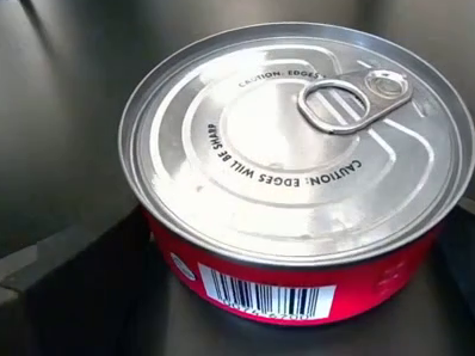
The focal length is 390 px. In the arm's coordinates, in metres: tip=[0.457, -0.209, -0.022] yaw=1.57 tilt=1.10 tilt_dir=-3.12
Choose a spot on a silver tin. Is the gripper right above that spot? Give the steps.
Silver tin: at (287, 194)
Going straight down, the gripper lands at: (295, 212)
Error right in the picture ~ -0.003 m
Error up in the picture ~ -0.014 m, ignoring height (the point only appears above the landing spot because of the viewpoint)
Picture right, in the arm's axes = (cos(yaw), sin(yaw)) = (cos(1.57), sin(1.57)) = (0.001, 1.000)
Picture up, in the arm's axes = (-sin(yaw), cos(yaw)) = (-1.000, 0.001)
Move = error right * picture right + error up * picture up = -0.003 * (0.001, 1.000) + (-0.014) * (-1.000, 0.001) = (0.014, -0.003) m
New position = tip + move = (0.457, -0.209) + (0.014, -0.003) = (0.471, -0.212) m
Distance to move = sqrt(0.014**2 + (-0.003)**2) = 0.014 m
Lined up (within 0.02 m)? 0.014 < 0.02, so yes
